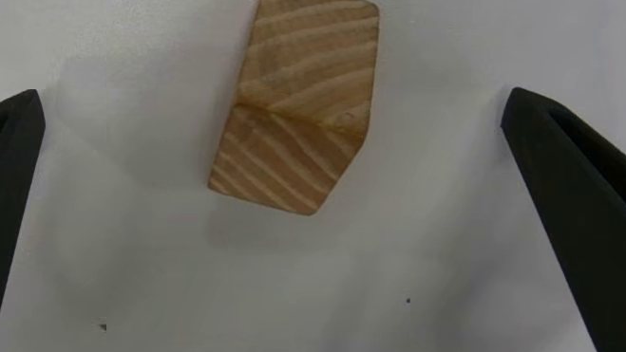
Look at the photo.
> Tell me the distance from the viewpoint to the spot at pixel (479, 114).
[1] 0.14 metres
[2] 0.27 metres
[1]
> Tell me the distance from the viewpoint to the spot at pixel (331, 278).
[1] 0.29 metres
[2] 0.60 metres
[3] 0.14 metres
[4] 1.24 metres
[3]
> Tell me the distance from the viewpoint to the triangular wedge at (298, 94).
[1] 0.22 metres
[2] 0.05 metres
[3] 0.11 metres
[3]
> Tell me the distance from the viewpoint to the spot at pixel (114, 139).
[1] 0.06 metres
[2] 0.13 metres
[2]
> Tell me the distance from the viewpoint to the spot at pixel (390, 87).
[1] 0.28 metres
[2] 0.19 metres
[3] 0.13 metres
[4] 0.40 metres
[3]
> Tell me the distance from the viewpoint to the spot at pixel (57, 209).
[1] 0.13 metres
[2] 0.28 metres
[1]
> What depth does the camera see the spot at pixel (383, 238) at?
[1] 0.14 metres
[2] 0.10 metres
[1]
> Compute the norm of the vector from the spot at pixel (390, 87) to the triangular wedge at (298, 94).
[1] 0.06 metres
[2] 0.03 metres
[2]
